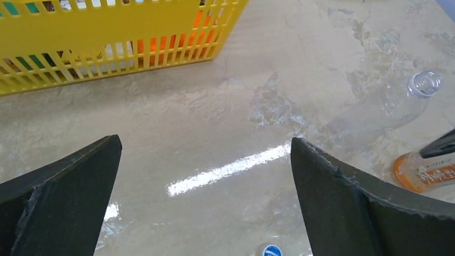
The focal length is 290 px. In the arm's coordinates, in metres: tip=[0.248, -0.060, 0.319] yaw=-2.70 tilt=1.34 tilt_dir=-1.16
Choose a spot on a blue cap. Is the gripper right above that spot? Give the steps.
Blue cap: at (271, 252)
Going straight down, the gripper lands at: (178, 213)
Gap right in the image: about 0.130 m
Gap up in the image: about -0.050 m
Image right, in the arm's axes = (cos(yaw), sin(yaw)) = (cos(-2.70), sin(-2.70)) = (-0.904, -0.427)
Image up, in the arm's axes = (-sin(yaw), cos(yaw)) = (0.427, -0.904)
Move = gap right * image right + gap up * image up = 0.130 * (-0.904, -0.427) + (-0.050) * (0.427, -0.904) = (-0.139, -0.010) m
New position = tip + move = (0.248, -0.060) + (-0.139, -0.010) = (0.109, -0.070) m
Distance to move = sqrt((-0.139)^2 + (-0.010)^2) = 0.139 m
Lined up (within 0.02 m)? 0.139 >= 0.02, so no
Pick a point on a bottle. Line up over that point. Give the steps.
Bottle: at (397, 103)
Going straight down, the gripper lands at: (178, 213)
Gap right in the image: about 0.287 m
Gap up in the image: about 0.129 m
Image right, in the arm's axes = (cos(yaw), sin(yaw)) = (cos(-2.70), sin(-2.70)) = (-0.904, -0.427)
Image up, in the arm's axes = (-sin(yaw), cos(yaw)) = (0.427, -0.904)
Move = gap right * image right + gap up * image up = 0.287 * (-0.904, -0.427) + 0.129 * (0.427, -0.904) = (-0.204, -0.239) m
New position = tip + move = (0.248, -0.060) + (-0.204, -0.239) = (0.044, -0.299) m
Distance to move = sqrt((-0.204)^2 + (-0.239)^2) = 0.314 m
Lined up before moving (within 0.02 m)? 0.314 >= 0.02, so no
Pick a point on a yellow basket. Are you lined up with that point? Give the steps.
Yellow basket: at (30, 48)
Going straight down, the gripper lands at: (178, 213)
Gap right in the image: about -0.196 m
Gap up in the image: about 0.170 m
Image right, in the arm's axes = (cos(yaw), sin(yaw)) = (cos(-2.70), sin(-2.70)) = (-0.904, -0.427)
Image up, in the arm's axes = (-sin(yaw), cos(yaw)) = (0.427, -0.904)
Move = gap right * image right + gap up * image up = -0.196 * (-0.904, -0.427) + 0.170 * (0.427, -0.904) = (0.250, -0.070) m
New position = tip + move = (0.248, -0.060) + (0.250, -0.070) = (0.498, -0.130) m
Distance to move = sqrt(0.250^2 + (-0.070)^2) = 0.260 m
Lined up (within 0.02 m)? 0.260 >= 0.02, so no
